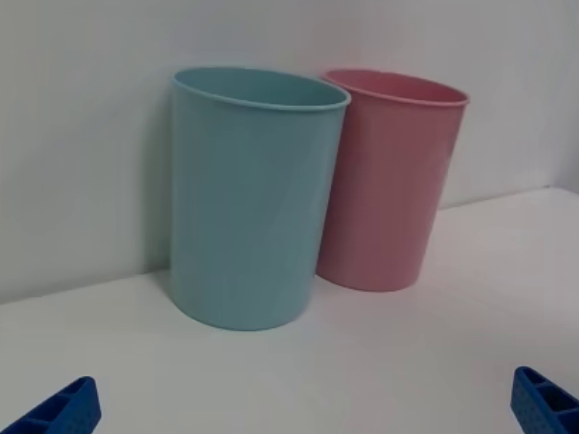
**What's the actual width across the light blue bin at x=250, y=175 (centimetres)?**
14.5 cm, roughly.

**At what distance from the camera does the pink bin at x=396, y=150 appear (centimetres)?**
Close to 56.5 cm.

**The light blue bin at x=250, y=175 length (centimetres)?**
It measures roughly 26.7 cm.

